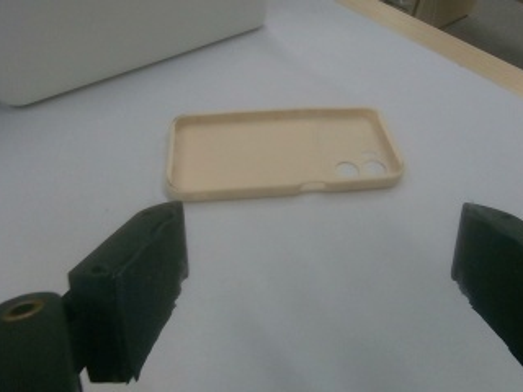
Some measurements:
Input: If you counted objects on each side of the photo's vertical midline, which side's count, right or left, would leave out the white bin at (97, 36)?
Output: Right.
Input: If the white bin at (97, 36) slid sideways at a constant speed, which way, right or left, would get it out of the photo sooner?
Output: Left.
